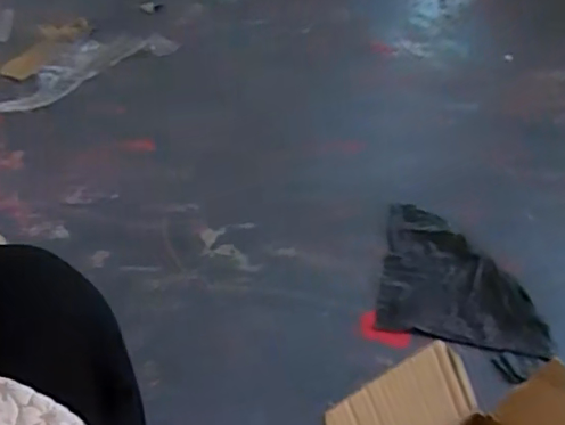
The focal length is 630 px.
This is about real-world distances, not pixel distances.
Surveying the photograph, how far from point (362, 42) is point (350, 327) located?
928 mm

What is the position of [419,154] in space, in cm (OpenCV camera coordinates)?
(24.6, -10.4, 114.0)

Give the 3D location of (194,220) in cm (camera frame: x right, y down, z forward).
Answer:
(-13.7, 1.2, 97.9)

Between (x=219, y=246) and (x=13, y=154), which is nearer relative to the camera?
(x=219, y=246)

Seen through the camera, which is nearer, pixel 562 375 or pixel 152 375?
pixel 562 375

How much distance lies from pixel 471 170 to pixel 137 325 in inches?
24.79

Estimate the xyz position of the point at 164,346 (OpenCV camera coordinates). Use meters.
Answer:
(-0.151, 0.172, 0.809)

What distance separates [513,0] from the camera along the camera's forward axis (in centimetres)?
162.4

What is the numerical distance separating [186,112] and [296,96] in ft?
0.718

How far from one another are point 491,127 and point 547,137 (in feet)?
0.324

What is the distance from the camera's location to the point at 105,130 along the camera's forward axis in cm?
112.5

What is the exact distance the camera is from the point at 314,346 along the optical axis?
2.689 feet

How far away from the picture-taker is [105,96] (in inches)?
47.42

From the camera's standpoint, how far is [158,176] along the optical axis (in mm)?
1049

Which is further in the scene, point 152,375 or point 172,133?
point 172,133

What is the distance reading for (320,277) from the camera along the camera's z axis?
0.894 metres

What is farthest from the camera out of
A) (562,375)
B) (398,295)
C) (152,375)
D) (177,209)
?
(177,209)

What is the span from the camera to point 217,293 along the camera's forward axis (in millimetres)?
879

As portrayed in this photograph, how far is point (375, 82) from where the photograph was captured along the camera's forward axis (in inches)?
51.34

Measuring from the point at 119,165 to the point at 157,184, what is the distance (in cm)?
7.9

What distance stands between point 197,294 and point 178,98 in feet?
1.539

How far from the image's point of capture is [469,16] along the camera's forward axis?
1.572m

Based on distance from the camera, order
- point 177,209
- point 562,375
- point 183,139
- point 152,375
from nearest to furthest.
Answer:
1. point 562,375
2. point 152,375
3. point 177,209
4. point 183,139
